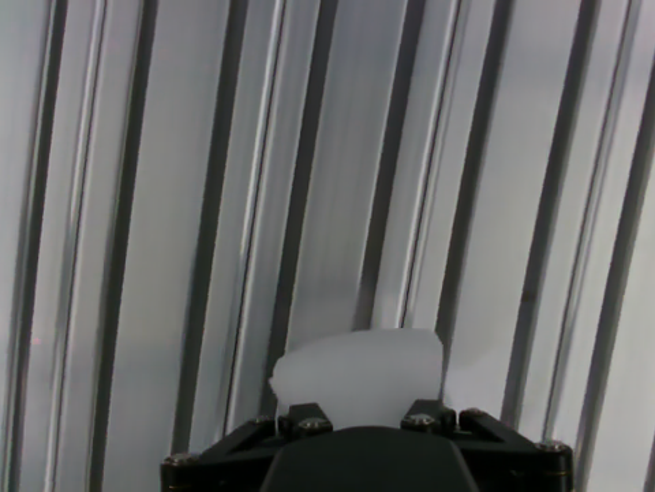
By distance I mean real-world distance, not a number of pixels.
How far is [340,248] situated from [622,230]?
0.463ft

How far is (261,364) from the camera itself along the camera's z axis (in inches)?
12.26

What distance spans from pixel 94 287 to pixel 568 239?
0.768ft

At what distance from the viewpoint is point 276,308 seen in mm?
308

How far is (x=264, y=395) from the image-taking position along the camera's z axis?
0.31 m

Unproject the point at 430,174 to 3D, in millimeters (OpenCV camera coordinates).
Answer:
(50, -35, 299)

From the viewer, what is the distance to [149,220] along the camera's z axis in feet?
1.00

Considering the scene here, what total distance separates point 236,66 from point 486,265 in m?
0.15

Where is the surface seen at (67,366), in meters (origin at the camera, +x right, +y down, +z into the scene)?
(-0.128, 0.060, 0.314)

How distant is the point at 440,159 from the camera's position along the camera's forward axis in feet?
0.98

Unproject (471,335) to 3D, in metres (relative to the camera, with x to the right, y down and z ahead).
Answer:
(0.073, 0.045, 0.307)

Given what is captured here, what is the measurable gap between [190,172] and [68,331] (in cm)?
9.8

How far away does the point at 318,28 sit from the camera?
294 mm

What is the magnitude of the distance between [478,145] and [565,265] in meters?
0.07

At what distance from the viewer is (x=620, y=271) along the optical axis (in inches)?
11.85

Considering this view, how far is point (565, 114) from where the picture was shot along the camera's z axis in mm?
294

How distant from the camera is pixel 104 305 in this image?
310 millimetres

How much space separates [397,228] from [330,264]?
0.123 feet
